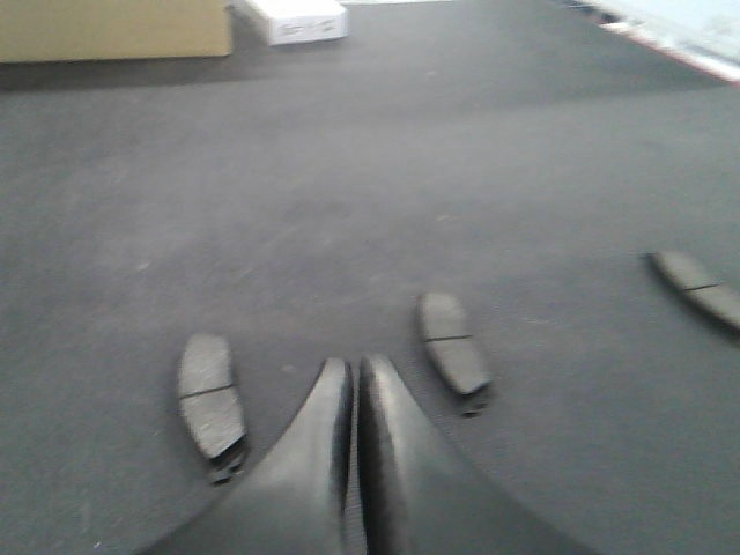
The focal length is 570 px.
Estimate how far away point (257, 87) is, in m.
0.829
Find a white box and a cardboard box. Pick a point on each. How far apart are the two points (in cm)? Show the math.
White box: pixel (283, 22), depth ~ 98.4 cm
Cardboard box: pixel (39, 29), depth ~ 84.7 cm
Gap in the image plane ~ 34.8 cm
Depth gap = 98.4 - 84.7 = 13.7 cm
Distance = sqrt(gap in the image plane**2 + depth gap**2) = sqrt(34.8**2 + 13.7**2) = 37.4 cm
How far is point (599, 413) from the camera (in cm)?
37.3
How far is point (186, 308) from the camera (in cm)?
44.1
